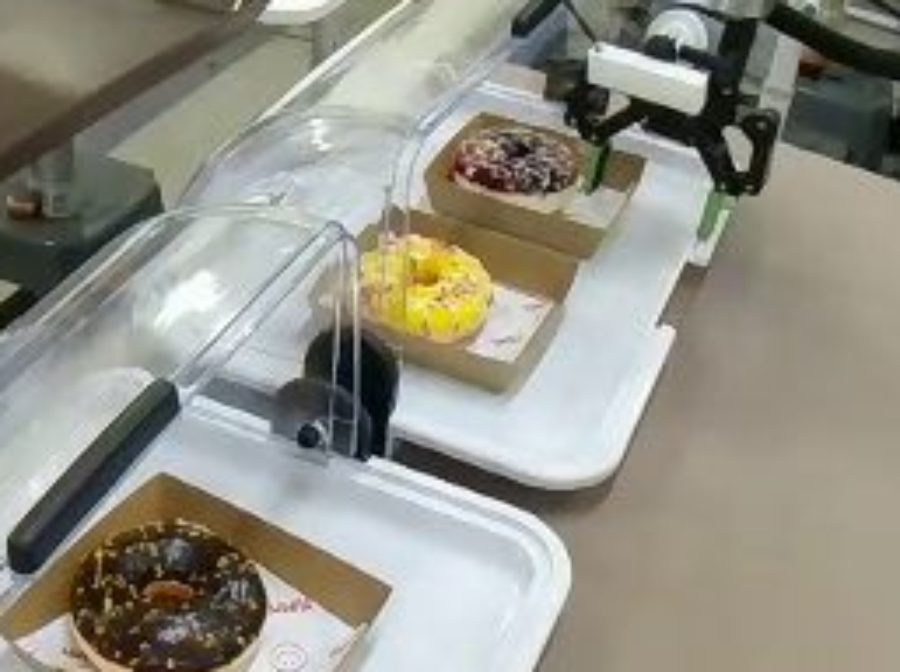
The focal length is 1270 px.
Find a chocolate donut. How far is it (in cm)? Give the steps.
Pixel: (169, 607)
Edge pixels: (71, 607), (264, 607)
Span in pixels = 264 - 71 = 193 px
Actual span ≈ 9.0 cm
Depth = focal length · actual span / span in pixels = 1270 · 9.0 / 193 = 59.2 cm
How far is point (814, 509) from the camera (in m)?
0.728
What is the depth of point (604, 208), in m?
0.920
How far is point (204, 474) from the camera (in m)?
0.667
